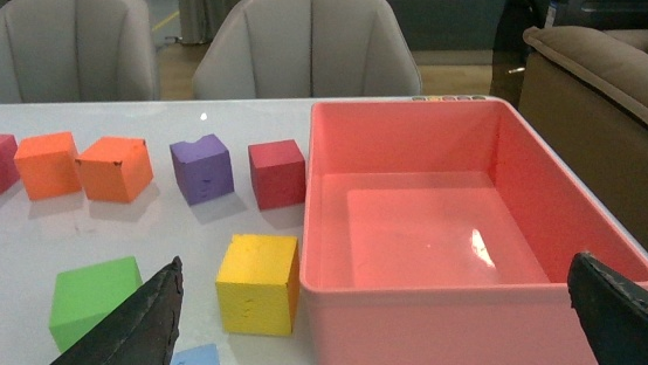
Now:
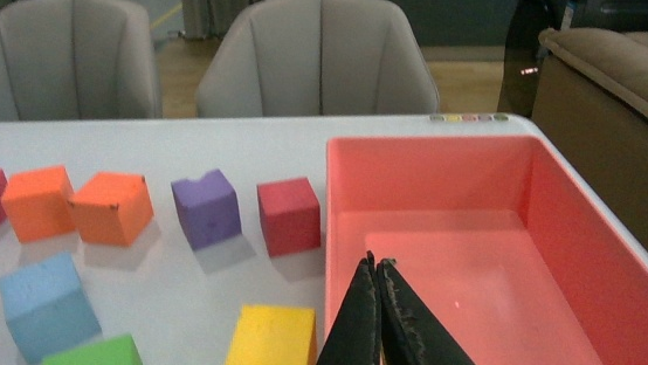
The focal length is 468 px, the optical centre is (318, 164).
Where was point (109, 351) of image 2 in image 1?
[115, 267]
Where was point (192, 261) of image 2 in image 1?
[188, 214]
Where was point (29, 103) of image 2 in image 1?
[33, 91]
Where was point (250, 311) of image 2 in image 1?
[240, 239]
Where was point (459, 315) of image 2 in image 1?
[429, 253]
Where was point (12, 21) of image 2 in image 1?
[18, 13]
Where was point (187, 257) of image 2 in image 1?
[184, 211]
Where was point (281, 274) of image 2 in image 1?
[269, 223]
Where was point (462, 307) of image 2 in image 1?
[433, 247]
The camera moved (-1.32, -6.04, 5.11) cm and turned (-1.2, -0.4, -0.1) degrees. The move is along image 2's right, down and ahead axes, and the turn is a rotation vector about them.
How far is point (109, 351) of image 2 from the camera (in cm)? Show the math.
In image 1: (115, 267)
Lens distortion: small
Corrected for the turn = (115, 267) rotated by (1.2, 0.4, 0.1) degrees = (120, 256)
Shift in y = 256 - 351 = -95 px
Pixels from centre = 256 - 164 = 92 px
Depth = (focal length * move down - pixels from centre * move ahead) / shift = (468 * (-6.04) - 92 * 5.11) / (-95) = (-2826.72 - 470.12) / (-95) = -3296.84 / (-95) = 34.7 cm
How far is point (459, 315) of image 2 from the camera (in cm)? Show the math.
In image 1: (429, 253)
Lens distortion: small
Corrected for the turn = (429, 253) rotated by (1.2, 0.4, 0.1) degrees = (432, 243)
Shift in y = 243 - 315 = -72 px
Pixels from centre = 243 - 164 = 79 px
Depth = (focal length * move down - pixels from centre * move ahead) / shift = (468 * (-6.04) - 79 * 5.11) / (-72) = (-2826.72 - 403.69) / (-72) = -3230.41 / (-72) = 44.9 cm
